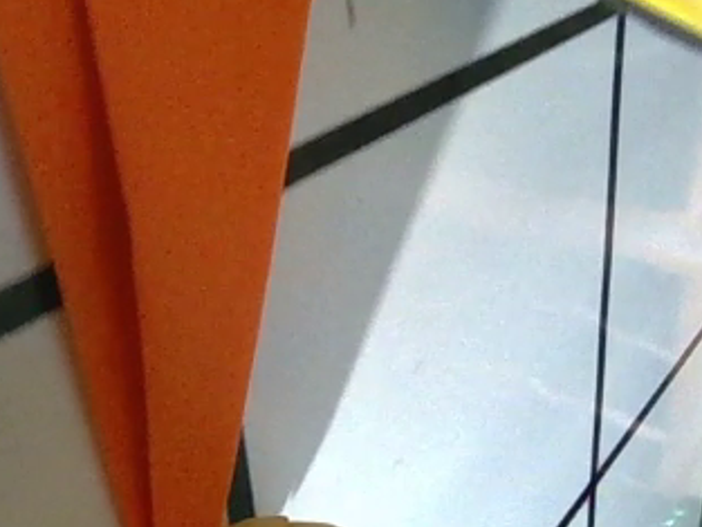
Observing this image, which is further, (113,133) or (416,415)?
(416,415)

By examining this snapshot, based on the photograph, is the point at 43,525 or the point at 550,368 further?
the point at 550,368

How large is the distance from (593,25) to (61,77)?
10.1cm

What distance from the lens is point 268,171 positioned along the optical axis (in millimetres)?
81

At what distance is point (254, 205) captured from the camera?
0.264ft

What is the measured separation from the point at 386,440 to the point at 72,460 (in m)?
0.05

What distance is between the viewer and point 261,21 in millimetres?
75

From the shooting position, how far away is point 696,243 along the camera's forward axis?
22.0cm

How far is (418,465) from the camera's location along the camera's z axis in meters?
0.12

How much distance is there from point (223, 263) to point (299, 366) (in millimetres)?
22

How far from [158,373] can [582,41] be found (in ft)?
0.30

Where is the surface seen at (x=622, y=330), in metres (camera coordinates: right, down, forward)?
(0.055, 0.014, 0.187)

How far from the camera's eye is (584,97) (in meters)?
0.14

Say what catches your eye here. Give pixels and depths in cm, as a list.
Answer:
- dart (160, 39): 6.7 cm

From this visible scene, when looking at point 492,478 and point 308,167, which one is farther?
point 492,478

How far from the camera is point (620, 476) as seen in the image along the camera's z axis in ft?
0.69

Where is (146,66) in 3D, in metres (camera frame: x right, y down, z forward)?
(-0.016, -0.015, 0.067)

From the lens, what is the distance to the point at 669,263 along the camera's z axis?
0.21 meters
